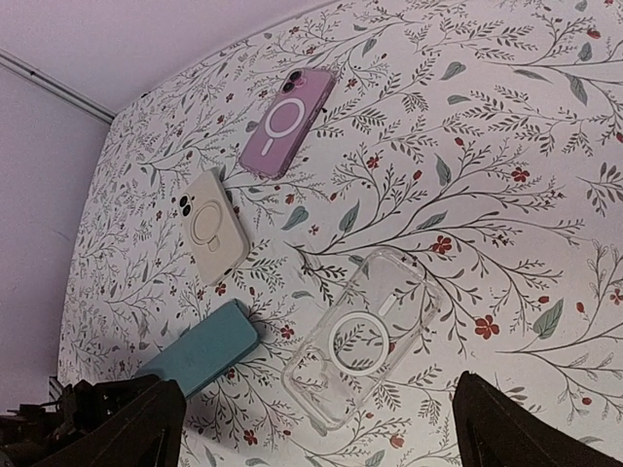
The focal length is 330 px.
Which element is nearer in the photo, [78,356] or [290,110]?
[290,110]

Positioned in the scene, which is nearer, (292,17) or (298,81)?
(298,81)

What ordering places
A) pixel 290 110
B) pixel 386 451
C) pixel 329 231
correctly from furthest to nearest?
pixel 290 110, pixel 329 231, pixel 386 451

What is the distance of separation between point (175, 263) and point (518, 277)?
40.0cm

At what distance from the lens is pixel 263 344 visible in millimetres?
316

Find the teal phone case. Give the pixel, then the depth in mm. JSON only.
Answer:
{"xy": [200, 355], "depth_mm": 301}

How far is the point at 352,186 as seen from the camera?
1.035 feet

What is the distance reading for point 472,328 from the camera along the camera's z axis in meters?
0.225

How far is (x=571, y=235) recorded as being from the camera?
201mm

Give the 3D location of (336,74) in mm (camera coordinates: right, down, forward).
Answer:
(28, -190, 371)

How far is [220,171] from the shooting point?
0.426 meters

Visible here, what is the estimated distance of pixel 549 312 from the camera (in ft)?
0.647

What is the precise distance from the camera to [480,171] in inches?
10.02

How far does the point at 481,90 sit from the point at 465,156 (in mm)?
75

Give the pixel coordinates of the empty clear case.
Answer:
(365, 336)

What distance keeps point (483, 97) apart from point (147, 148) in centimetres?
57.2

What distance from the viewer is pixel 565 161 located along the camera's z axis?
8.51 inches

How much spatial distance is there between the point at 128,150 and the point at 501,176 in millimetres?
688

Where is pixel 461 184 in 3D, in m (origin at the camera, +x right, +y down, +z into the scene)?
(0.126, -0.040, 0.261)
